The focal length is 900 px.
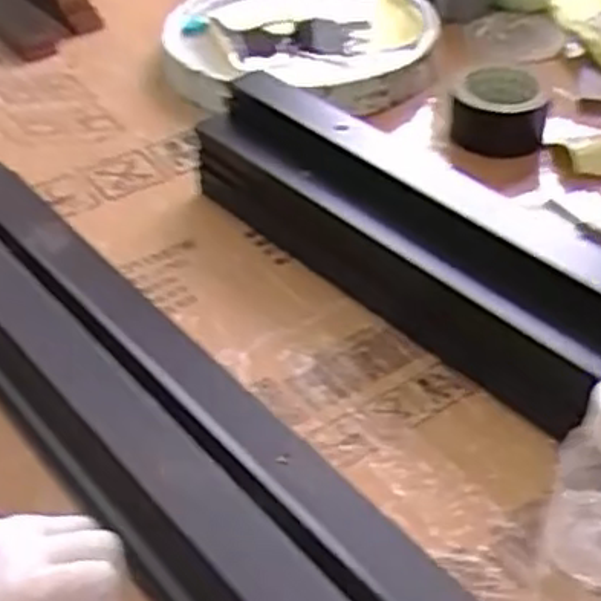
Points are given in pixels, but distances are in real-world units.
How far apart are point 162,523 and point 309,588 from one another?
0.087m

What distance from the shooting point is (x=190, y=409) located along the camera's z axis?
1.818 ft

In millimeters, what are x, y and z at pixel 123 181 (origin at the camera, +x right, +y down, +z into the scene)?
(-148, -99, 778)

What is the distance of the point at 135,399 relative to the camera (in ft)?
1.704

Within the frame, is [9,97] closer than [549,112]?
No

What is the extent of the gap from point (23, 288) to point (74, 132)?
0.949 ft

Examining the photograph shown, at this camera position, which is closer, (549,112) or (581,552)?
(581,552)

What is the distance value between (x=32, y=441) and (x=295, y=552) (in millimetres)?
202

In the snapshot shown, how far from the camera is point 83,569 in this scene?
447 mm

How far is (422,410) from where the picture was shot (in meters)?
0.593

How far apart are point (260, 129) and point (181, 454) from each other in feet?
1.027

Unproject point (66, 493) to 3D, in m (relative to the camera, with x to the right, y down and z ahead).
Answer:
(-0.137, 0.113, 0.537)

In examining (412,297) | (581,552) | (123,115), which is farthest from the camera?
(123,115)

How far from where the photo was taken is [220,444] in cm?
52.8

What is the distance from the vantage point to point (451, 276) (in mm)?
592

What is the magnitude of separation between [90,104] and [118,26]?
240 millimetres

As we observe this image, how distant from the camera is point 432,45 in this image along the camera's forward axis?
0.846m

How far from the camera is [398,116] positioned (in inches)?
32.88

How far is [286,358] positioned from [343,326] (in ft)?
0.173

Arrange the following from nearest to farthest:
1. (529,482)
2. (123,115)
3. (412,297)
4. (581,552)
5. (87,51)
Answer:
(581,552)
(529,482)
(412,297)
(123,115)
(87,51)

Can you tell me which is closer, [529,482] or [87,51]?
[529,482]

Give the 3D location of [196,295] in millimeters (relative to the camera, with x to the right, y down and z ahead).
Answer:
(-77, -3, 679)

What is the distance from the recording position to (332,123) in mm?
667
